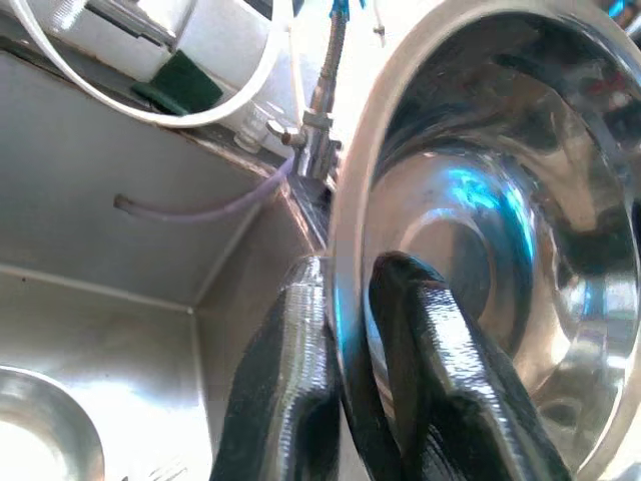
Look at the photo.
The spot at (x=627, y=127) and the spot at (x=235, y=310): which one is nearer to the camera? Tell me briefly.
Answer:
Should be the spot at (x=627, y=127).
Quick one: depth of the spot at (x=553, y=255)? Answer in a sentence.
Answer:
It's roughly 15.9 centimeters from the lens.
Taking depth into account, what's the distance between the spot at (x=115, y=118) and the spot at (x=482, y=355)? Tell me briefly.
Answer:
Straight line: 40.7 centimeters.
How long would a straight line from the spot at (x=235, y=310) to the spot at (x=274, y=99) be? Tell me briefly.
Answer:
About 24.9 centimeters apart.
